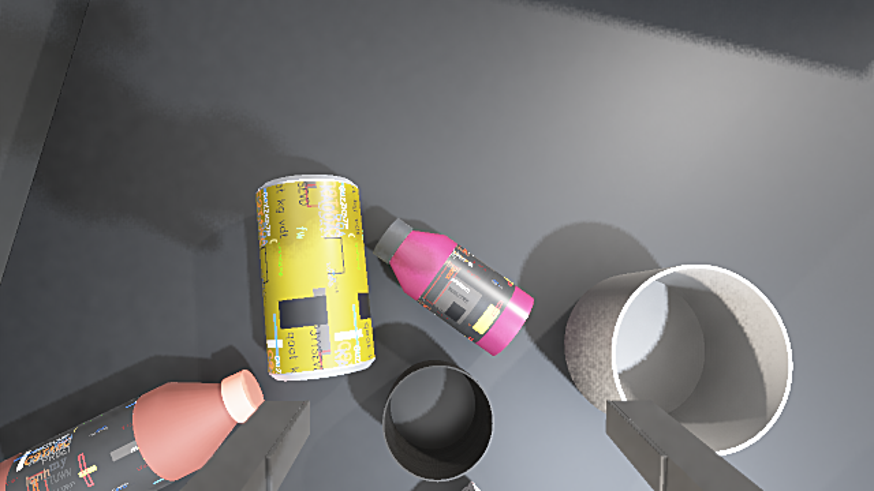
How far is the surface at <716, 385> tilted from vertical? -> 0°
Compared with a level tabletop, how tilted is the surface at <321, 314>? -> 12°
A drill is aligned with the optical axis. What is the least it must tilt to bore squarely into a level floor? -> 8°
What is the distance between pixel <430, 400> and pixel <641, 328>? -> 6.4in
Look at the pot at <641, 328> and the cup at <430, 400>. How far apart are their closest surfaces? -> 2.7in
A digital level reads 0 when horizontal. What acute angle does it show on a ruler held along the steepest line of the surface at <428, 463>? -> 87°
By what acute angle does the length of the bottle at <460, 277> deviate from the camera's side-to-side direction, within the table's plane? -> 35°
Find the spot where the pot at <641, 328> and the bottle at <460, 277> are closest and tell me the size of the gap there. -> 1.5in
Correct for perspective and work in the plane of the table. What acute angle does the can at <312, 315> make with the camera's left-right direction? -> 83°
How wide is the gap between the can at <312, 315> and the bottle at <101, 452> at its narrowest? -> 0.6in
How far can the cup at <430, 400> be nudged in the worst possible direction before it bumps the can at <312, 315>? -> 0.8in
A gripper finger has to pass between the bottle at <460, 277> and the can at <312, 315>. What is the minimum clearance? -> 0.2in
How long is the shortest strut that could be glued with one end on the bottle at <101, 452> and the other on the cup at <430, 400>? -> 3.0in
